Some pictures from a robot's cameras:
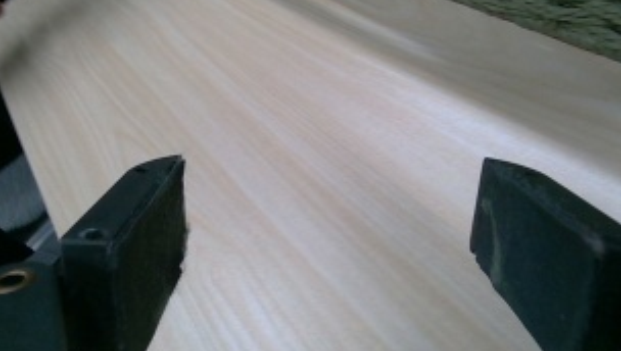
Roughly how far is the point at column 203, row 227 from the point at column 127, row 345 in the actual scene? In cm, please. approx. 16.1 cm
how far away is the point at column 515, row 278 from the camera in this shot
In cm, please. approx. 8.9 cm
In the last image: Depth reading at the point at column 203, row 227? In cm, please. approx. 22.9 cm
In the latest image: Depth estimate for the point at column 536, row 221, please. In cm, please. approx. 8.2 cm
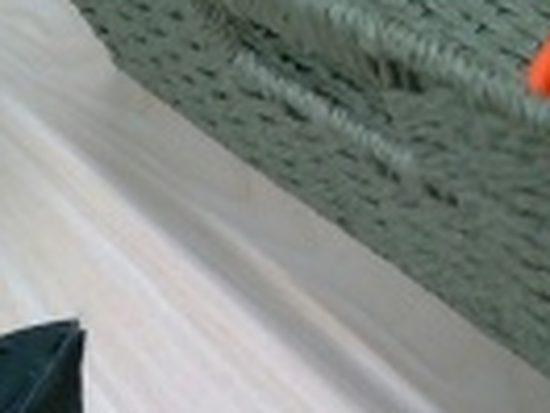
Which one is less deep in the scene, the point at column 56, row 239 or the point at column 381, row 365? the point at column 381, row 365
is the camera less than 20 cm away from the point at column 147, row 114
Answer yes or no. no
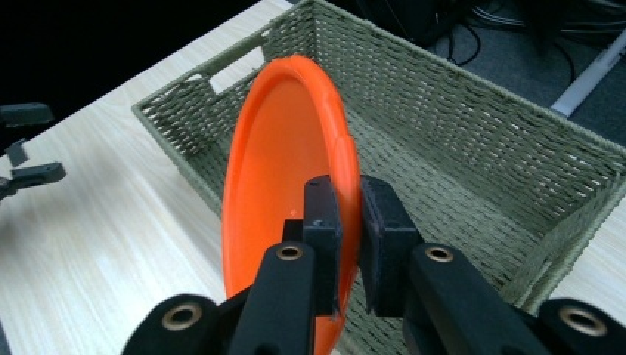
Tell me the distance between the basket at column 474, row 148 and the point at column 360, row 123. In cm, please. approx. 14.7 cm
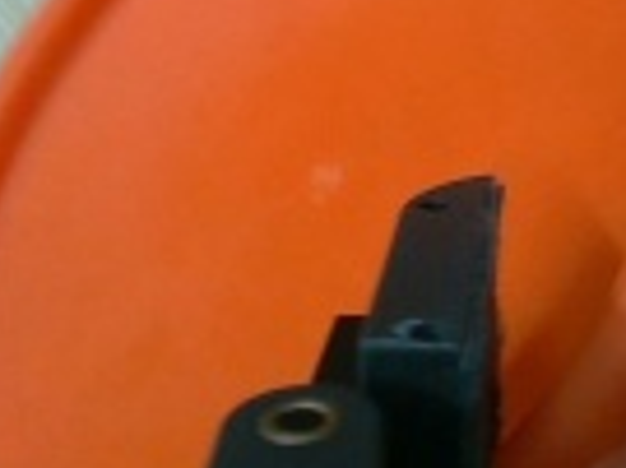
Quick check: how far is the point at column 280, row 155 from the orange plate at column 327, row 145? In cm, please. approx. 0.9 cm
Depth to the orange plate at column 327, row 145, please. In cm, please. approx. 16.0 cm
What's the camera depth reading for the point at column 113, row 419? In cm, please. approx. 14.6 cm
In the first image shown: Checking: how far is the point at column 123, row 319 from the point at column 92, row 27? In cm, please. approx. 38.8 cm
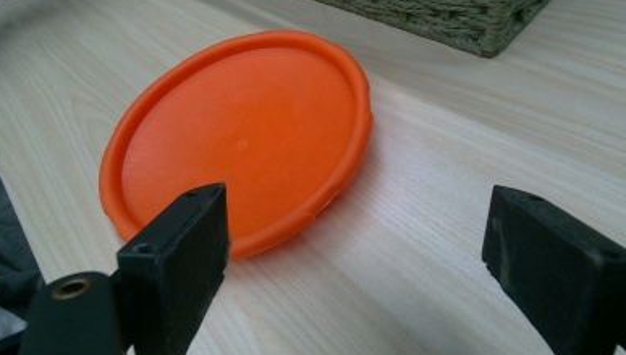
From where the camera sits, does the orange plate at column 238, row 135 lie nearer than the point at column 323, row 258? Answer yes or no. no
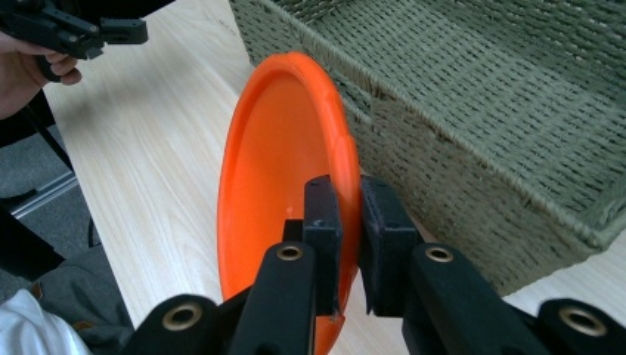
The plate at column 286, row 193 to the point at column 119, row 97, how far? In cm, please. approx. 35.9 cm
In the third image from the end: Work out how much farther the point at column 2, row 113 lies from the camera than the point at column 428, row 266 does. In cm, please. approx. 11.2 cm
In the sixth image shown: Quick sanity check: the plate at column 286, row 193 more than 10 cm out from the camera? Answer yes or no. yes
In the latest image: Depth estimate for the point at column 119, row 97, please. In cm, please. approx. 43.3 cm
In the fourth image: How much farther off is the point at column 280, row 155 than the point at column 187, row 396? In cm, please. approx. 2.4 cm
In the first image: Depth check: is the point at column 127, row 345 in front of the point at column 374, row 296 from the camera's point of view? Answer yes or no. yes
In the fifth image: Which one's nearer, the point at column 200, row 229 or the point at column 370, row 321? the point at column 200, row 229
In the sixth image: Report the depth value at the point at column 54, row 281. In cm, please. approx. 40.2 cm
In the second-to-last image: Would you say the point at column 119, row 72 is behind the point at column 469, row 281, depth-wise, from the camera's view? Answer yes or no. yes
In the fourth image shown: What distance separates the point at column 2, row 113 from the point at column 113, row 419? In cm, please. approx. 7.3 cm
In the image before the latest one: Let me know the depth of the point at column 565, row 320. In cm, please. approx. 6.7 cm
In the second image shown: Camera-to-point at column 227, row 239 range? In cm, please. approx. 33.9 cm
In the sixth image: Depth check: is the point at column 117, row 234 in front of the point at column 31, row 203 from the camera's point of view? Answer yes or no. yes
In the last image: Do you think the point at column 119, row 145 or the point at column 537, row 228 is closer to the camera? the point at column 537, row 228
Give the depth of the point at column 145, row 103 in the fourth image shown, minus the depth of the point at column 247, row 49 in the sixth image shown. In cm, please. -21.6 cm
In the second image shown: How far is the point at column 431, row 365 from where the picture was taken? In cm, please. approx. 27.4 cm
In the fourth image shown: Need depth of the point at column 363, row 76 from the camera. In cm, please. approx. 16.2 cm
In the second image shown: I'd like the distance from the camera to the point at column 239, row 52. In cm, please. approx. 28.0 cm
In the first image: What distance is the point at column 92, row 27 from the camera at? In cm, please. approx. 38.2 cm
